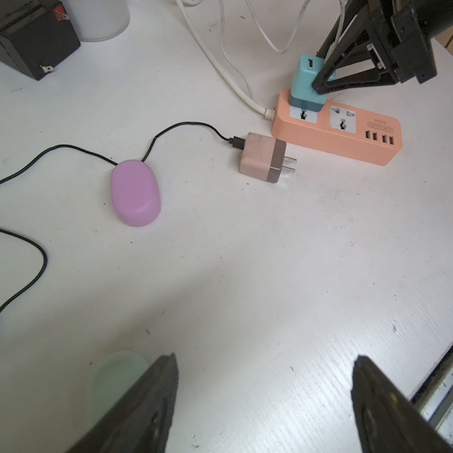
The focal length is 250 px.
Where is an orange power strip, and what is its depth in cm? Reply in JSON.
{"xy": [347, 131], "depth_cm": 29.7}
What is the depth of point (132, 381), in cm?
20.0
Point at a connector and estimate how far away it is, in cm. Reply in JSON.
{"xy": [264, 157], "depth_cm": 26.9}
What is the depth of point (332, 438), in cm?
21.1
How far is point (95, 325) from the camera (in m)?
0.209
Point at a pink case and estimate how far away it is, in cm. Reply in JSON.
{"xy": [133, 183], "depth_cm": 23.1}
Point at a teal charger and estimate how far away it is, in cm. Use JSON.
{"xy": [304, 98], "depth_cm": 28.8}
